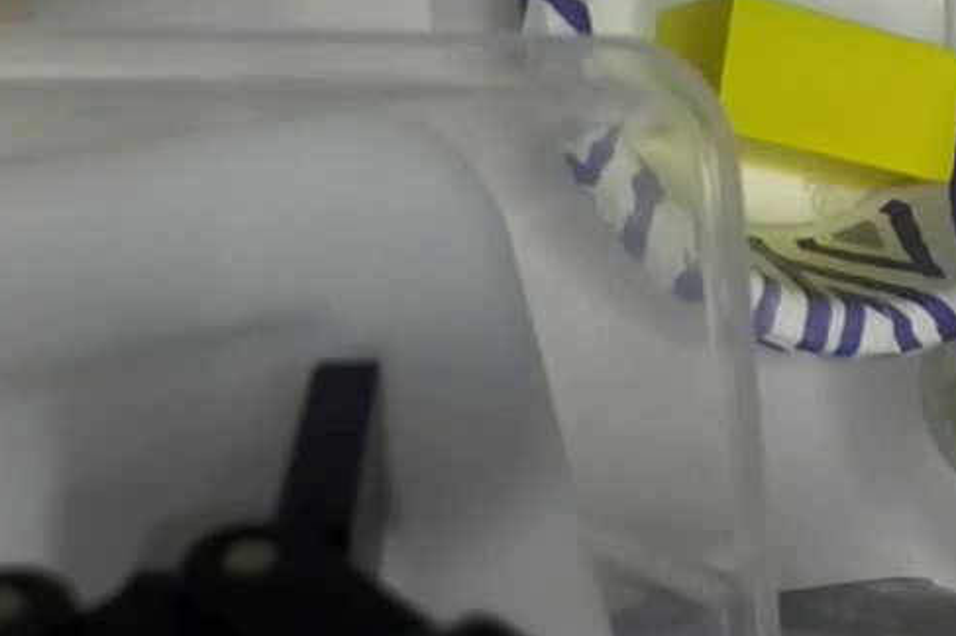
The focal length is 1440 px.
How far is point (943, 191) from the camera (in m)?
0.327
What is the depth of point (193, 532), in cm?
15.7
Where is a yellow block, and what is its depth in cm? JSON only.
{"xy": [845, 93], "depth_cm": 29.6}
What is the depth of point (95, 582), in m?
0.153
